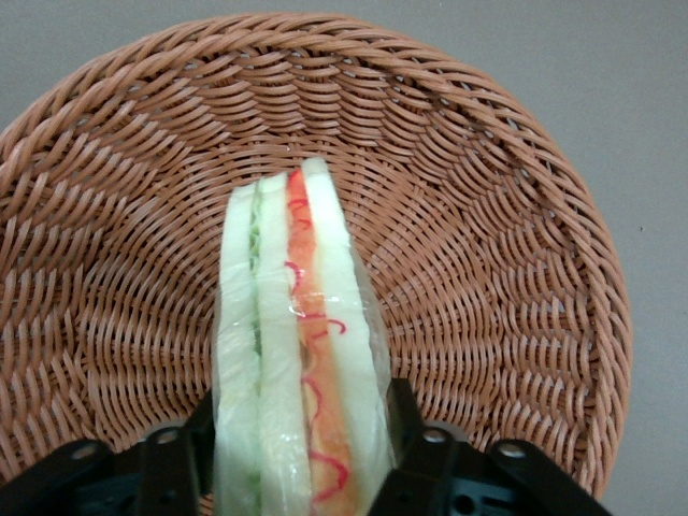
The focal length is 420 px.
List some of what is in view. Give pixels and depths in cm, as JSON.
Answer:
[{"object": "basket", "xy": [484, 214], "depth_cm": 20.4}, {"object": "sandwich", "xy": [296, 356], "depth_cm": 13.2}]

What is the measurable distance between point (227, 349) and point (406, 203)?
4.66 inches

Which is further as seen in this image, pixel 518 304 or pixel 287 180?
pixel 518 304

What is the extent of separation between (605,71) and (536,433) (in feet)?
0.640

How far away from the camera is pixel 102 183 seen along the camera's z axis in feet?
0.616

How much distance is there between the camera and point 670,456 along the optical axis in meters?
0.247

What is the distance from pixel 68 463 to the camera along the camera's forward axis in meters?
0.101

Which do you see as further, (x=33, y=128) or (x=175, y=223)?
(x=175, y=223)

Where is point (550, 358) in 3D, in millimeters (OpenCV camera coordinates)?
(97, 45, 198)

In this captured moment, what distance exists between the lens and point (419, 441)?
0.112 metres

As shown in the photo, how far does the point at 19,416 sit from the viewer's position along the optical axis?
0.619ft

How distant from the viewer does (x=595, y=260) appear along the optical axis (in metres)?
0.172

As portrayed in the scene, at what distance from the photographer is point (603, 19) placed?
0.223m

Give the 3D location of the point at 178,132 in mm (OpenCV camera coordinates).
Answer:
(-76, -60, 189)

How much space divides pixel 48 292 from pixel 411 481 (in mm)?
187

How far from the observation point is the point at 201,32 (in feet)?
0.517

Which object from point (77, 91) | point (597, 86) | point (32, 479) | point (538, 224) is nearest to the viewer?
point (32, 479)

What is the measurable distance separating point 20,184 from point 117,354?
0.090 m
